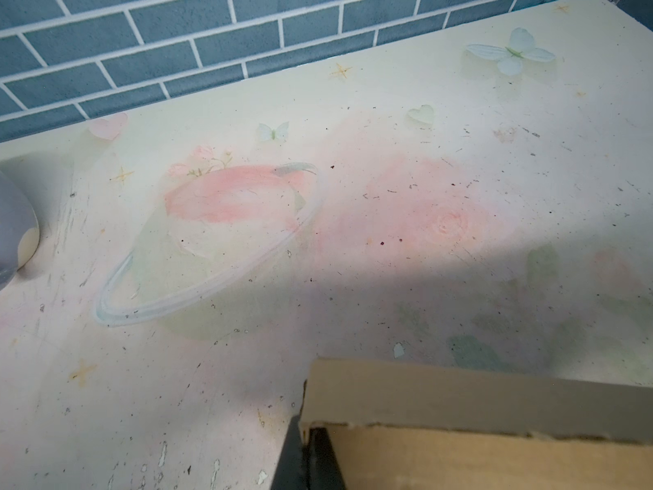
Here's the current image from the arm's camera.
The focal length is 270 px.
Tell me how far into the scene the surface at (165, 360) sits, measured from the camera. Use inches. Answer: Approximately 9.3 in.
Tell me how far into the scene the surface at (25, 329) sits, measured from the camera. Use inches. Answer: Approximately 9.6 in.
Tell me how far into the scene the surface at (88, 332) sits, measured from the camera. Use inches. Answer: Approximately 9.6 in.
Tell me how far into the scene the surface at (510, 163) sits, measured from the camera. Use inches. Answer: Approximately 13.9 in.
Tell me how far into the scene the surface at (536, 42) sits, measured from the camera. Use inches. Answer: Approximately 18.3 in.
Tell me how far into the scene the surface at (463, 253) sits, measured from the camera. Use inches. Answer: Approximately 11.6 in.
